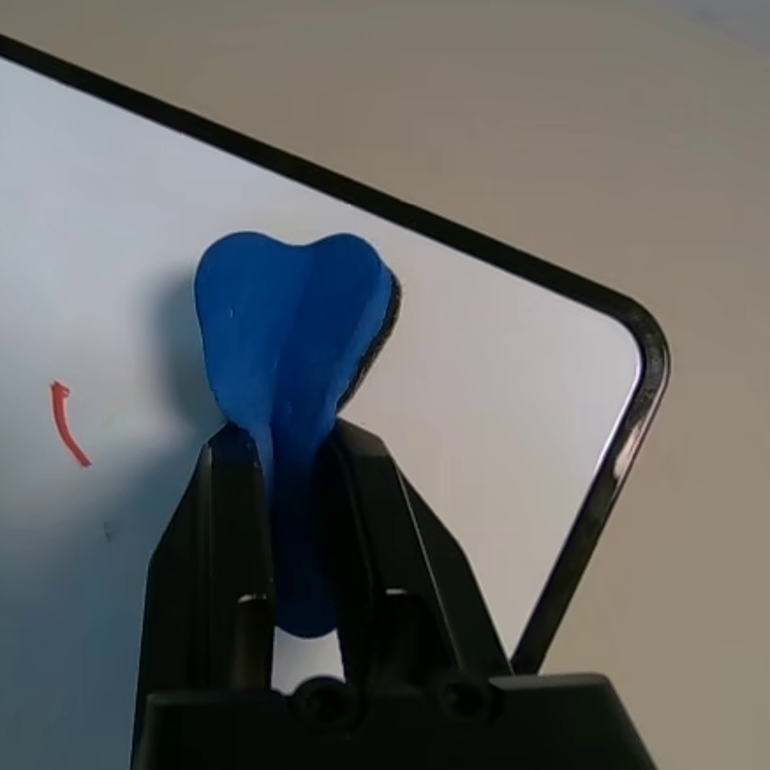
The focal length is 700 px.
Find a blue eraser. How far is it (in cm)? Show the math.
Position in the image: (291, 358)
Edge pixels: (296, 245), (296, 635)
Apparent size = 635 − 245 = 390 px
Actual size ≈ 7.9 cm
Distance = focal length × actual size ÷ apparent size = 700 × 7.9 ÷ 390 = 14.2 cm
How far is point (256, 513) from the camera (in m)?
0.100
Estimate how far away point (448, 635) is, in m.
0.083
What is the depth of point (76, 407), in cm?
18.8
